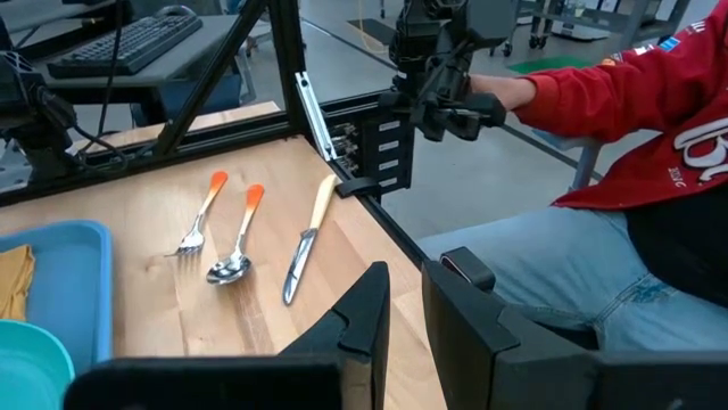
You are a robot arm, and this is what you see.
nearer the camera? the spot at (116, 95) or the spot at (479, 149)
Closer: the spot at (116, 95)
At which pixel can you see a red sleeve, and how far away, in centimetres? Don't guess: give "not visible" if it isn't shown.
(636, 103), 52.8 cm
